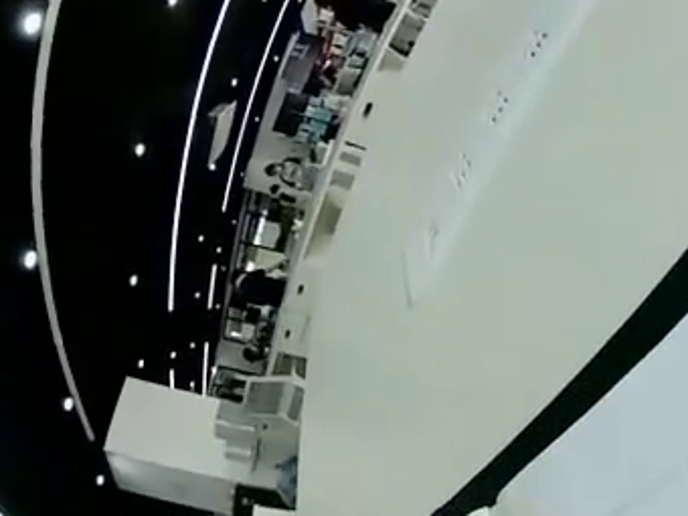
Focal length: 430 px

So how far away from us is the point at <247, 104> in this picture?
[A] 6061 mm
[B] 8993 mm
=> A
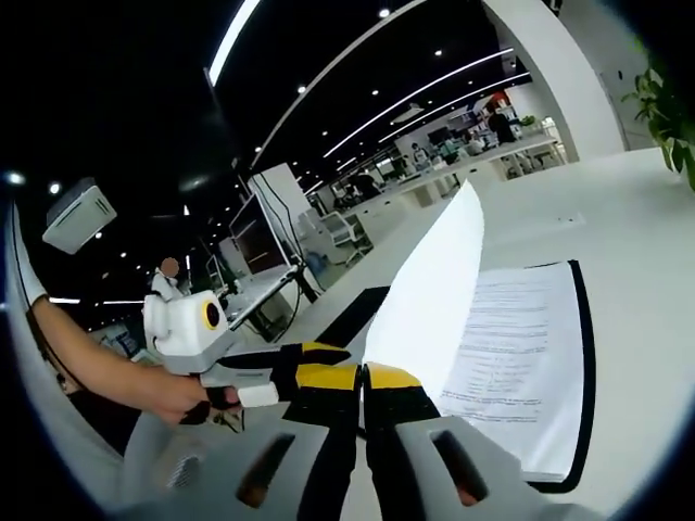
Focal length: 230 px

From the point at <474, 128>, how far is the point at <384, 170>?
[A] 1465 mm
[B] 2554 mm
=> B
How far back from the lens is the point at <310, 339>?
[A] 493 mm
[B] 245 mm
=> A
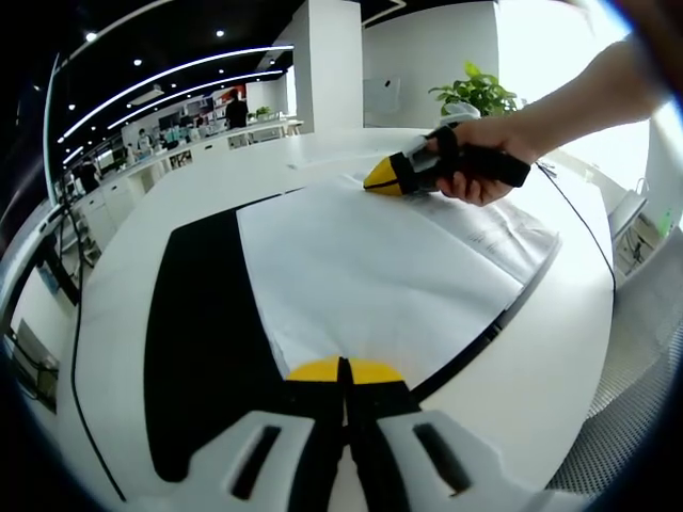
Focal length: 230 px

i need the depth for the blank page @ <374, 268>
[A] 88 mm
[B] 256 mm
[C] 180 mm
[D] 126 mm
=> C
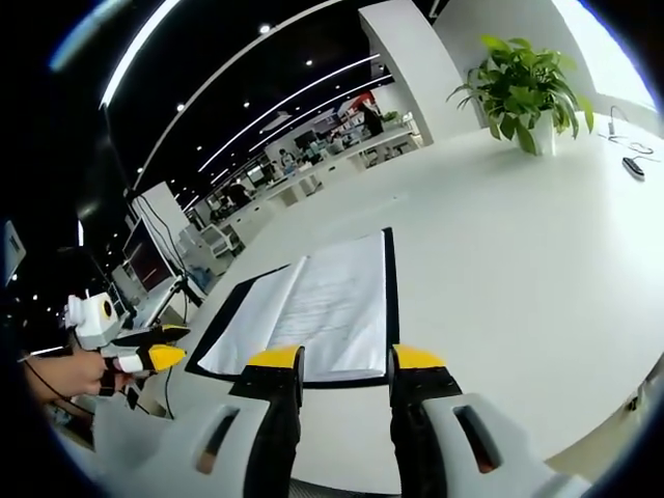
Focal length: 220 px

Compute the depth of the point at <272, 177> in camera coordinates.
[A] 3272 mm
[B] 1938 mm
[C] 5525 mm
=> C
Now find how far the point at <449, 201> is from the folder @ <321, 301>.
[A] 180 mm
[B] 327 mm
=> B
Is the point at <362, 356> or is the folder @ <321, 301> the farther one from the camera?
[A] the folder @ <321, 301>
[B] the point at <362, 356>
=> A
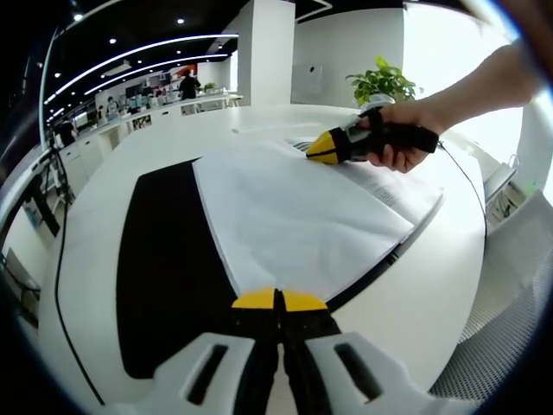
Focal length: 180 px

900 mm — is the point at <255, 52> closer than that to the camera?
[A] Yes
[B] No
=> B
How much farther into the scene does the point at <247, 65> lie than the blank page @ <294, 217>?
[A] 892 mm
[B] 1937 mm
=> B
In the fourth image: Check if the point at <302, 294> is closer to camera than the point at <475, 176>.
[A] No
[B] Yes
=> B
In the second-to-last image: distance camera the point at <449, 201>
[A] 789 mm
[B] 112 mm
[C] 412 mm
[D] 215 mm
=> C
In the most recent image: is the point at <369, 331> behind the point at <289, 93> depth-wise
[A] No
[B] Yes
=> A
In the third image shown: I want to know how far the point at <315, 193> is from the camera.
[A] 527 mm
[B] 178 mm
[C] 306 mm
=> C
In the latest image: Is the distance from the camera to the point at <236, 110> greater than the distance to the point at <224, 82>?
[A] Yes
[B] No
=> B
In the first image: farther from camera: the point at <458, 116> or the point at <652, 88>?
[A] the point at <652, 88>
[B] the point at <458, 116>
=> B
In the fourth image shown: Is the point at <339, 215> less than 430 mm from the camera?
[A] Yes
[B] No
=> B
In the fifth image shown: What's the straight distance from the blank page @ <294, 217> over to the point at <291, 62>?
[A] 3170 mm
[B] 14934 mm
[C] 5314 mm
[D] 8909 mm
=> A
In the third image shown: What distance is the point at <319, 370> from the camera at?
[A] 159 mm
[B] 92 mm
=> B
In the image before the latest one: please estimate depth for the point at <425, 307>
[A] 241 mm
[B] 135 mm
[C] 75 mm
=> A
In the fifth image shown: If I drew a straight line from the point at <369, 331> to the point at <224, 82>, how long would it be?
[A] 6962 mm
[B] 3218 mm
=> A
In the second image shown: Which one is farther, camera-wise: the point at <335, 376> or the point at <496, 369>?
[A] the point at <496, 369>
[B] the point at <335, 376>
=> A
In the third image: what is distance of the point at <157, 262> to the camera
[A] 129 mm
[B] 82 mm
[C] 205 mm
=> C
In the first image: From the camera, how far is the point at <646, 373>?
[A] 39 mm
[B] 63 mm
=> B
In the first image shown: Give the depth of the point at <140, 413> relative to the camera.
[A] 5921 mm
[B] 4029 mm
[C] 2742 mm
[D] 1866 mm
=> B
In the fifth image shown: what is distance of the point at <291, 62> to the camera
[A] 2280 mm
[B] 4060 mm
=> A
